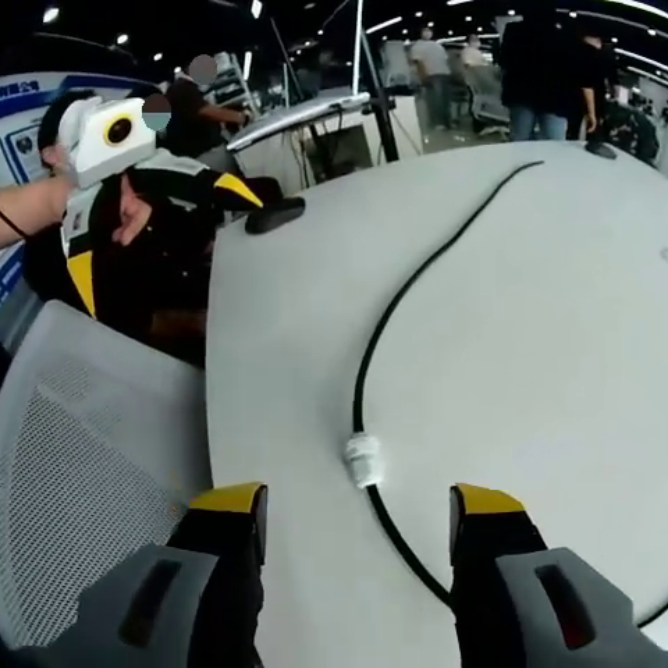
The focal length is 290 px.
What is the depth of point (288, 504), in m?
0.17
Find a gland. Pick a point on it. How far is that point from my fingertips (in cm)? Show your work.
Where the fingertips would meet: at (355, 480), depth ≈ 12.5 cm
Gland: at (365, 458), depth ≈ 16.0 cm
Forward = object depth − fingertip depth = 16.0 − 12.5 = 3.5 cm
Right of the fingertips ≈ 0.7 cm
Down from the fingertips ≈ 0.3 cm
Total distance = √(forward² + right² + down²) = √(3.5² + 0.7² + 0.3²) = 3.6 cm
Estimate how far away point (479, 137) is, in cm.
266.2
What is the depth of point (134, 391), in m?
0.24
